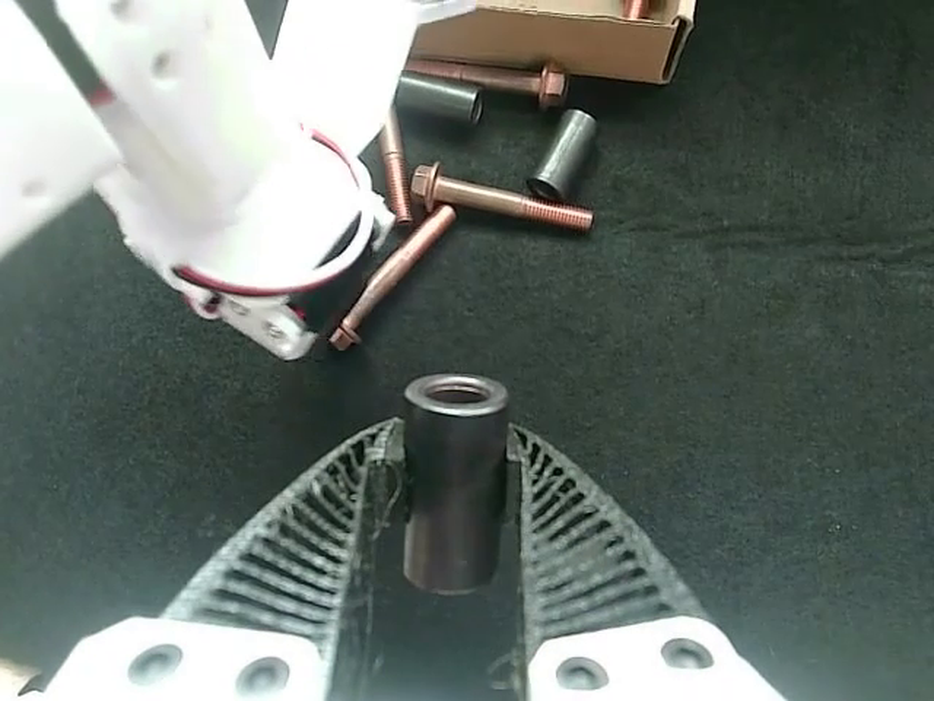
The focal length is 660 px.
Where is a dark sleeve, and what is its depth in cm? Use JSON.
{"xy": [456, 495], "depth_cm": 11.8}
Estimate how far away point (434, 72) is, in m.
0.279
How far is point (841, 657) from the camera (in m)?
0.225
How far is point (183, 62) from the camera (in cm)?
12.3
